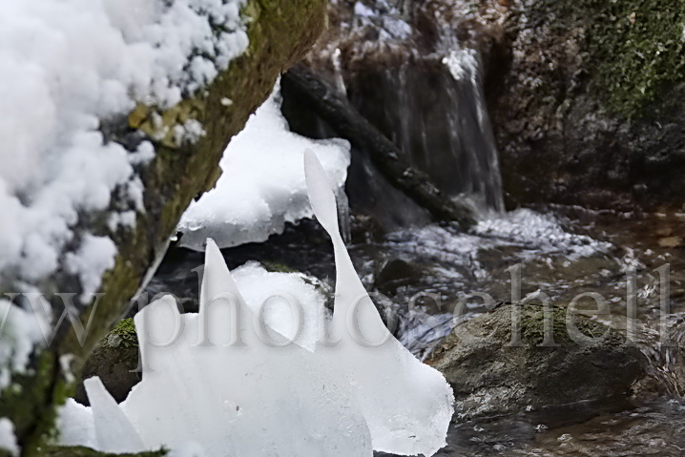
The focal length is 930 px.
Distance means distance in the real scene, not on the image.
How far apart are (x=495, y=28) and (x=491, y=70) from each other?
1.15 feet

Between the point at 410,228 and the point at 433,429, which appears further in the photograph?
the point at 410,228

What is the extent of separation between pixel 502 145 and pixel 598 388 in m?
3.76

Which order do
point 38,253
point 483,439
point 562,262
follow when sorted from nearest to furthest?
point 38,253, point 483,439, point 562,262

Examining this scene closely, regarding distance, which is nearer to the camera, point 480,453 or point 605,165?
point 480,453

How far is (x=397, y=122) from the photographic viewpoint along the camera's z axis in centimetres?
771

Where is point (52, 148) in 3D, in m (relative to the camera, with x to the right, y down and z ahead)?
(-0.65, -0.18, 2.11)

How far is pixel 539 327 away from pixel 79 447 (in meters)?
2.43

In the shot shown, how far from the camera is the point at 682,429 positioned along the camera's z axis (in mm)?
3800

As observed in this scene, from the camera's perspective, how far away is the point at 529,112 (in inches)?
301

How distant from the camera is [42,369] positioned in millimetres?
1976

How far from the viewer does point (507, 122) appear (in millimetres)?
7737

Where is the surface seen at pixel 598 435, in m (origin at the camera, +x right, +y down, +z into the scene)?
(1.06, 0.85, 3.82)

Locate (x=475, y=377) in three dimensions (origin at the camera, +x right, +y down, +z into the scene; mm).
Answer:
(617, 690, 4307)

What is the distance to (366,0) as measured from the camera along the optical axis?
820cm

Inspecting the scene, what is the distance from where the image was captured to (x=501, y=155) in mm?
7751

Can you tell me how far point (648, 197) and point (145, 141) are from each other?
5703 millimetres

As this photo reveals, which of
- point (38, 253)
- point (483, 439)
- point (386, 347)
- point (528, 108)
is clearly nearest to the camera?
point (38, 253)

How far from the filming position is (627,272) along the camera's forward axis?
20.3 ft

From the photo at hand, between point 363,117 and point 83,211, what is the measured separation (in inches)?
220

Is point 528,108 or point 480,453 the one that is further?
point 528,108

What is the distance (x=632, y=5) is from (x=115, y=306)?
6.01m

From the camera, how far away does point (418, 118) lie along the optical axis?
303 inches
